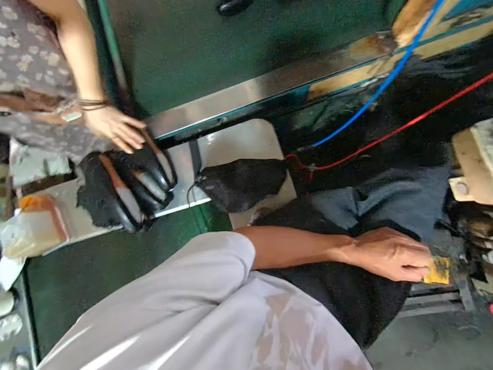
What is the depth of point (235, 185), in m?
0.62
